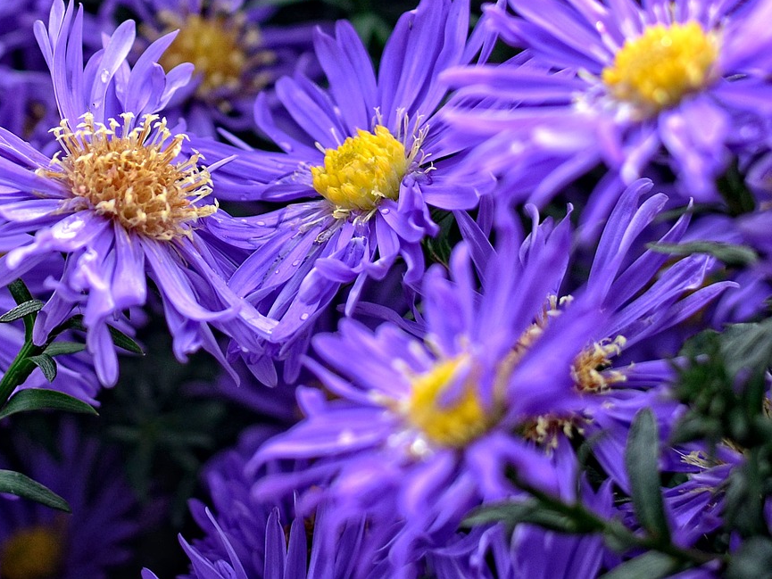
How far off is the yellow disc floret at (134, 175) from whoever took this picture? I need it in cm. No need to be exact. 14
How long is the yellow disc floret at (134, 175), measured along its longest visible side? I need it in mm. 15
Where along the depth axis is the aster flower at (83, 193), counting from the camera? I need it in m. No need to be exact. 0.14
